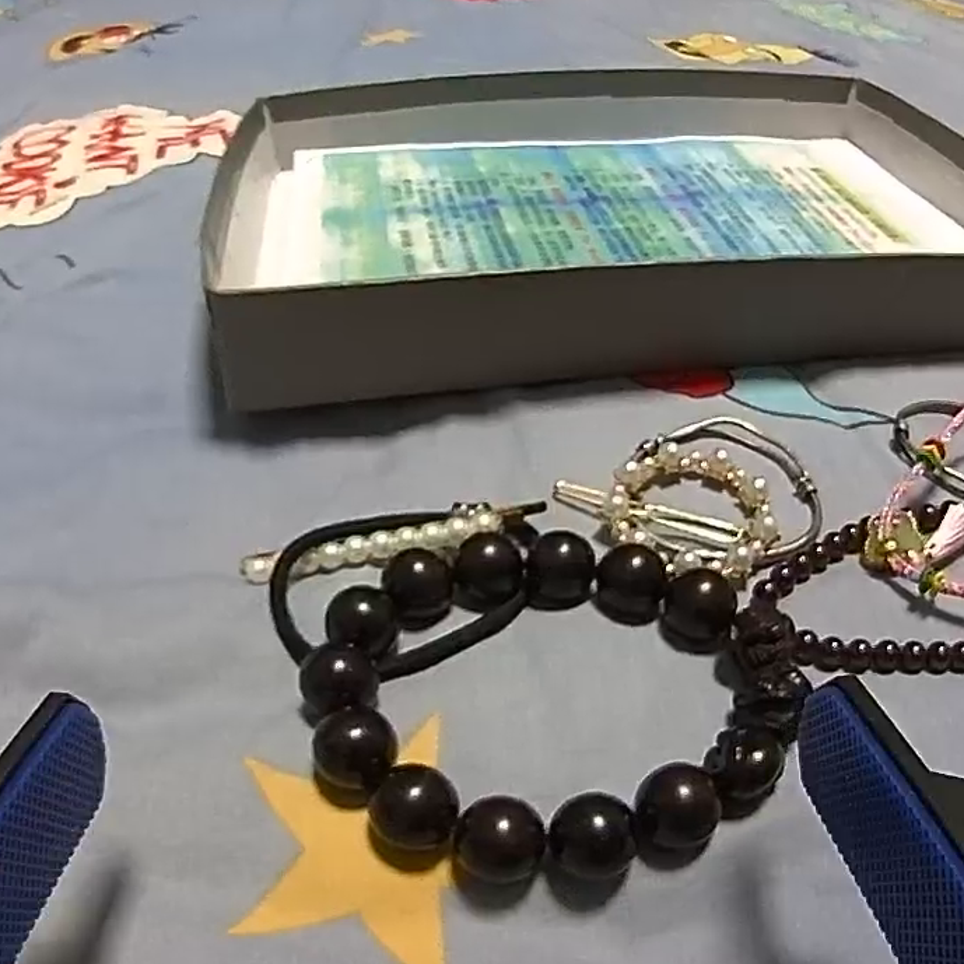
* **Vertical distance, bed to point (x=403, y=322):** 2 centimeters
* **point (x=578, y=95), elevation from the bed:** 2 centimeters
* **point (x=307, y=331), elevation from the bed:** 2 centimeters
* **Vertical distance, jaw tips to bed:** 2 centimeters
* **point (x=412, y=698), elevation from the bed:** 0 centimeters
